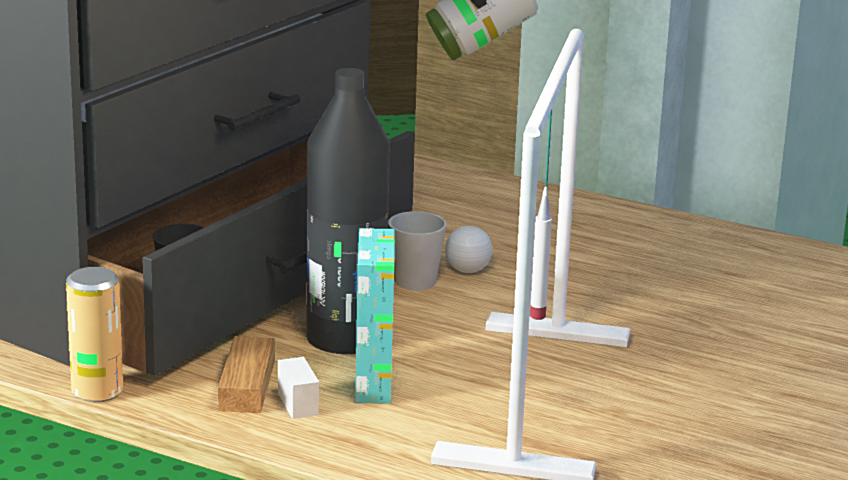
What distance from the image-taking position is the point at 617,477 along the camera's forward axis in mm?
1882

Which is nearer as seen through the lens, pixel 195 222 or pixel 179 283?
pixel 179 283

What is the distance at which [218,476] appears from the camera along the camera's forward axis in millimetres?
3343

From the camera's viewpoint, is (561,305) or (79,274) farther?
(561,305)

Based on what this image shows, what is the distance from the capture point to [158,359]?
201.3 cm

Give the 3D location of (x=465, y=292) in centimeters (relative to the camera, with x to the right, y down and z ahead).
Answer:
(4.9, 6.2, 226.0)

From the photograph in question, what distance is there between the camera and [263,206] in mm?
2100

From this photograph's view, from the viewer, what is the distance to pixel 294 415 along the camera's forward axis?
196.9cm

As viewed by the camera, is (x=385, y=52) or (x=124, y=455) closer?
(x=124, y=455)

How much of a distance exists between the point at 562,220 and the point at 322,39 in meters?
0.369

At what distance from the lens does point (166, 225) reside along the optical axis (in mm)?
2264

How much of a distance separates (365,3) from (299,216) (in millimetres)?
296

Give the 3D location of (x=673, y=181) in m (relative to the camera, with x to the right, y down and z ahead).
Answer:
(0.448, -0.105, 3.447)

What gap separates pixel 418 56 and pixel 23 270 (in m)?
2.122

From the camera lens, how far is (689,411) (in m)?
2.010

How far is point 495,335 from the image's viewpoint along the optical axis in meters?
2.159

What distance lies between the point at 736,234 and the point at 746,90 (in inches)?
36.93
